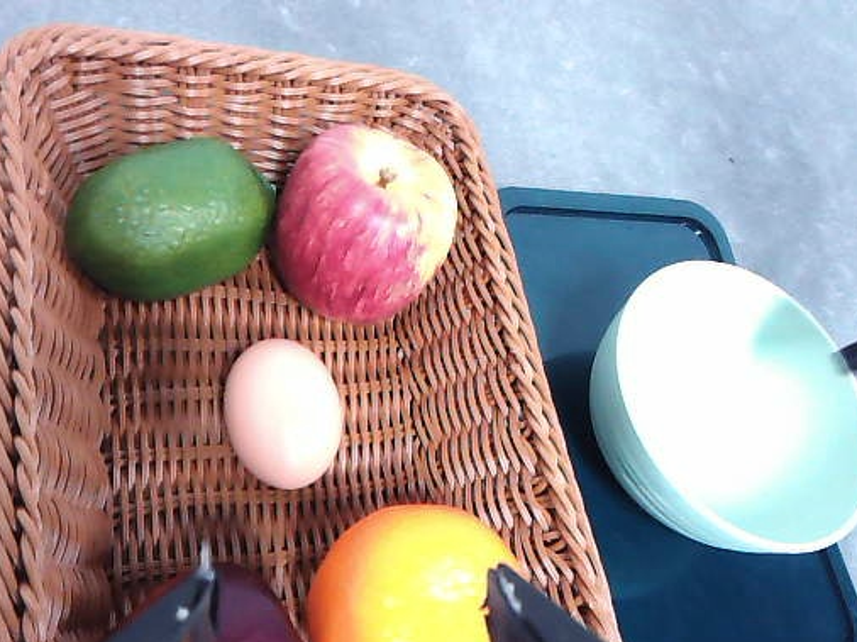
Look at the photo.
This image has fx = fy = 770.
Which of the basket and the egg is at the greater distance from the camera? The egg
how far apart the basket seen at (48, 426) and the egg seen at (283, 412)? Around 7.9 cm
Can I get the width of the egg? Around 4.4 cm
